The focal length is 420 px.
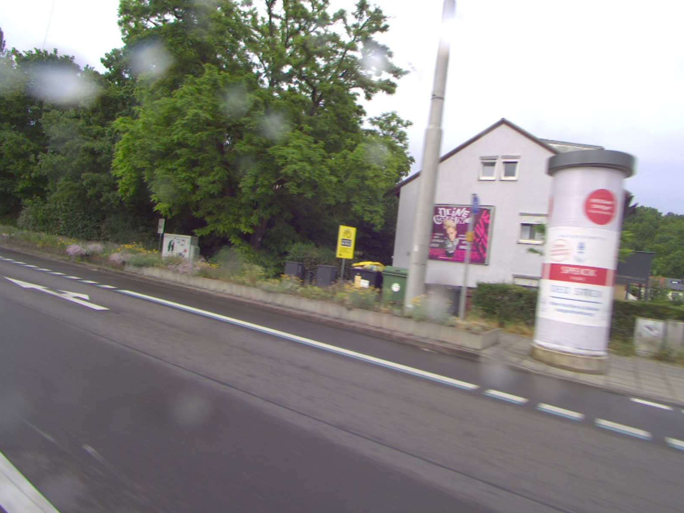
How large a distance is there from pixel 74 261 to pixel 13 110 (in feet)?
63.7

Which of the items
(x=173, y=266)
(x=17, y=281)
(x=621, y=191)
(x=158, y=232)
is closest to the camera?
(x=621, y=191)

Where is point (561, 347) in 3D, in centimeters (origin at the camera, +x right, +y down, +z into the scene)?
(440, 175, 822)

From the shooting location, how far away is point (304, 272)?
1819 cm

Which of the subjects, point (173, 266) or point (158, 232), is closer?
point (173, 266)

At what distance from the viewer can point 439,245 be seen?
20.6 m

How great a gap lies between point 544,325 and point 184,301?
28.4 ft

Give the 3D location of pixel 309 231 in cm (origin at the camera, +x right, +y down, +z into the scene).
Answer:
(-189, -142, 2477)

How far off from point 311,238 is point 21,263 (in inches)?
514

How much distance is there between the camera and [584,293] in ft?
26.6

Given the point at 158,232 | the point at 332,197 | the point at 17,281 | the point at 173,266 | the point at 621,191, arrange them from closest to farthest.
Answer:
the point at 621,191 → the point at 17,281 → the point at 173,266 → the point at 332,197 → the point at 158,232

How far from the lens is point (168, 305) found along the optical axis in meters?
10.1

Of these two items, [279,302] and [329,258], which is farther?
[329,258]

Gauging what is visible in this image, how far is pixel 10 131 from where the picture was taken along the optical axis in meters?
30.1

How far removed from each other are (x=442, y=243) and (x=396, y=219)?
5.38 m

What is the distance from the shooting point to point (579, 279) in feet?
26.7

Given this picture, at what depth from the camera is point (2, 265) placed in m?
14.4

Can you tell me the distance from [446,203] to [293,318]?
12.4 meters

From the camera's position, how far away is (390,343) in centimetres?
901

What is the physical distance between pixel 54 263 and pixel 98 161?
22.0 feet

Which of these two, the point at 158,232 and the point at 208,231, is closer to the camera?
the point at 208,231

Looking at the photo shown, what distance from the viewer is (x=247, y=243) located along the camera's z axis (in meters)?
23.9

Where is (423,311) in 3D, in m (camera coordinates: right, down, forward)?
(1.91, 1.24, 9.70)
